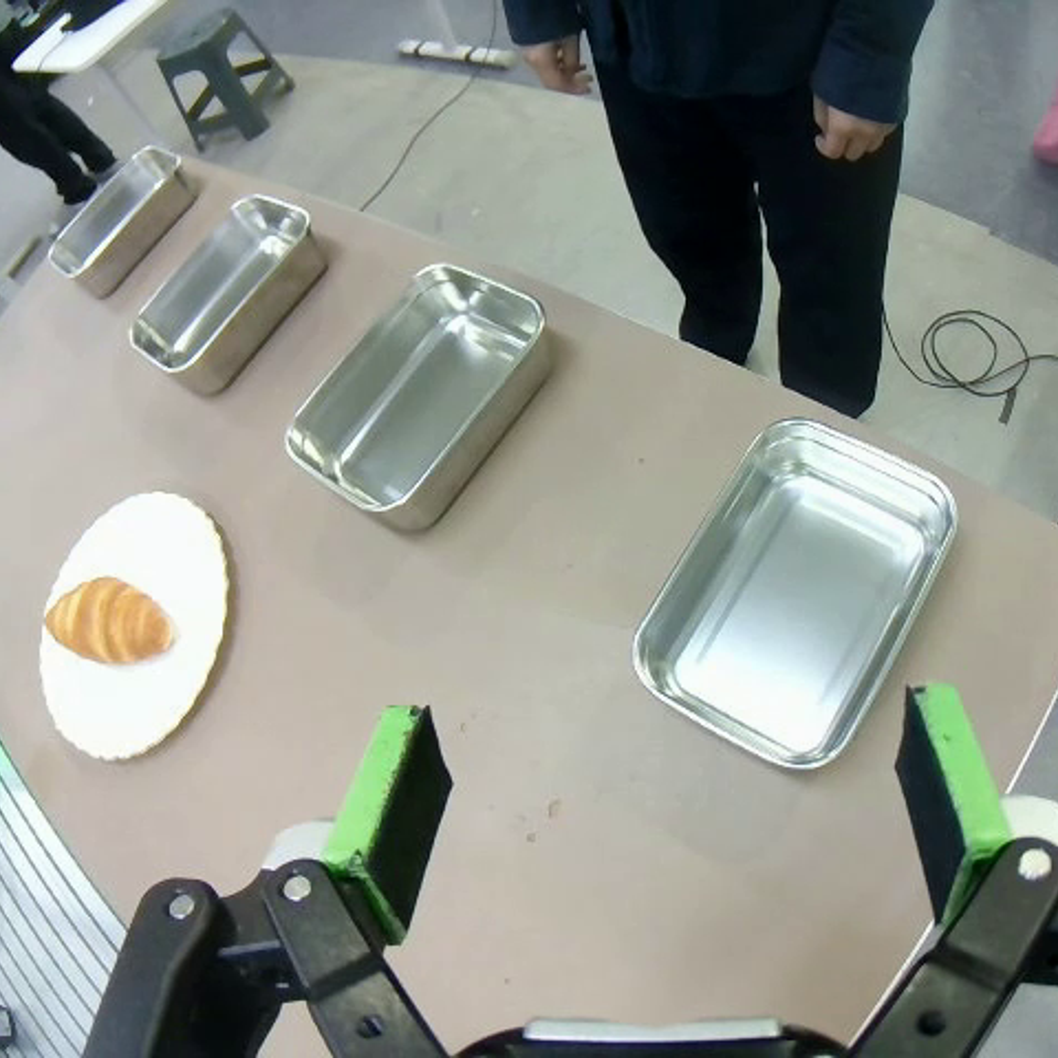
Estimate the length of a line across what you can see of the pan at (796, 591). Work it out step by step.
True size ≈ 13.5 cm
Edges: (694, 534), (899, 646)
Apparent size = √((899 − 694)² + (646 − 534)²) = 234 px
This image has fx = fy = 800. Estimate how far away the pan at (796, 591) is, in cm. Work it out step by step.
Depth = focal length × true size ÷ apparent size = 800 × 13.5 ÷ 234 = 46.2 cm
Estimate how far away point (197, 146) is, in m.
2.338
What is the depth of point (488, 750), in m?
0.468
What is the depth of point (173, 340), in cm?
64.3
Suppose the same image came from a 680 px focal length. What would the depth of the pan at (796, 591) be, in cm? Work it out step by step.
Depth = focal length × true size ÷ apparent size = 680 × 13.5 ÷ 234 = 39.2 cm
